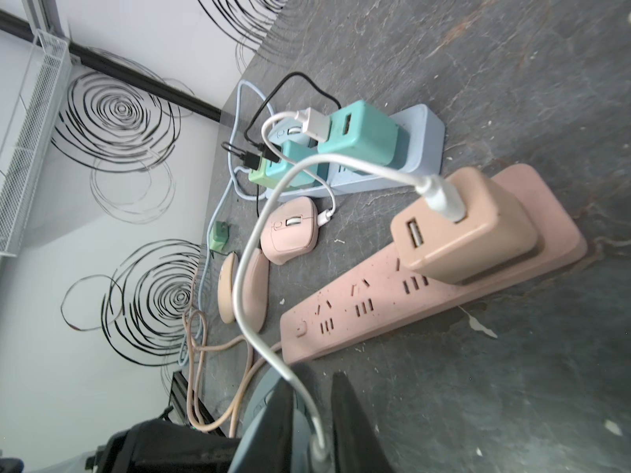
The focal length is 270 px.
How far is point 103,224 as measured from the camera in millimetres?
662

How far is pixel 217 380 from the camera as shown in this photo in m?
0.451

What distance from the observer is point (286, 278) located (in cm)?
32.6

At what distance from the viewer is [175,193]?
2.518 ft

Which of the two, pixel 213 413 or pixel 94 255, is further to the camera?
pixel 94 255

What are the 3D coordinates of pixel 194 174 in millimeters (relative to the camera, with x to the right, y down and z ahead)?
(-370, -176, 804)

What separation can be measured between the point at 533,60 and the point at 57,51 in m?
0.908

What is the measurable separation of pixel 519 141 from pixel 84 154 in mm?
873

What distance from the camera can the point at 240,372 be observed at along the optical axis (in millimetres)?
386

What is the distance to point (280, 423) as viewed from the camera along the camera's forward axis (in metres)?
0.069

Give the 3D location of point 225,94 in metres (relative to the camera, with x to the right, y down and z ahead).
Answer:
(-0.272, -0.399, 0.793)

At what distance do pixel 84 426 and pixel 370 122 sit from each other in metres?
0.847

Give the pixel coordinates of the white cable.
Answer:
[238,282]

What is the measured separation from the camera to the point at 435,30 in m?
0.207

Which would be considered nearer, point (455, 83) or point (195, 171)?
point (455, 83)

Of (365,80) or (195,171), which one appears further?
(195,171)

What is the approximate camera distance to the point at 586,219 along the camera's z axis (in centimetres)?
12.2

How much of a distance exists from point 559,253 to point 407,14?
231mm
